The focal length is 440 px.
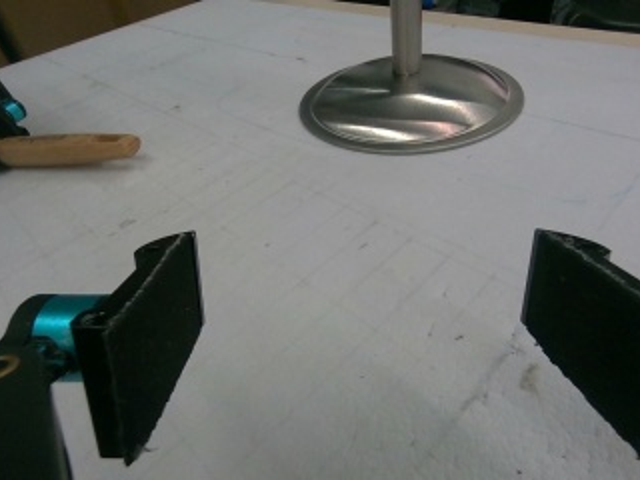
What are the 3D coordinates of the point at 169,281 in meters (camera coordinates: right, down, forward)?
(-0.029, 0.008, 0.084)

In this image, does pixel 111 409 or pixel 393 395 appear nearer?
pixel 111 409

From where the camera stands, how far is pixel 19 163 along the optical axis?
0.289 m

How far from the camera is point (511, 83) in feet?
0.944

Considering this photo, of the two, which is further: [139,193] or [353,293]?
[139,193]

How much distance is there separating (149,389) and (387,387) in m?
0.089

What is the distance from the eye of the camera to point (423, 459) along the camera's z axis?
0.124 metres

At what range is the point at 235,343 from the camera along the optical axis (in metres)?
0.163

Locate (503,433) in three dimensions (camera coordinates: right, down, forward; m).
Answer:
(0.054, 0.056, 0.127)

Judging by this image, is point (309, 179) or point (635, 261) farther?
point (309, 179)

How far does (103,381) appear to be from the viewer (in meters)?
0.064

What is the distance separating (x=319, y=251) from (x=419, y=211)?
2.06 inches

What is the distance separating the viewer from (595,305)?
80mm

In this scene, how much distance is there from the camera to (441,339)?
153 mm

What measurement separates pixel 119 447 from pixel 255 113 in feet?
0.914

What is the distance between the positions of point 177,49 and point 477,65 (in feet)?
1.028

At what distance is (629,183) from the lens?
0.666ft
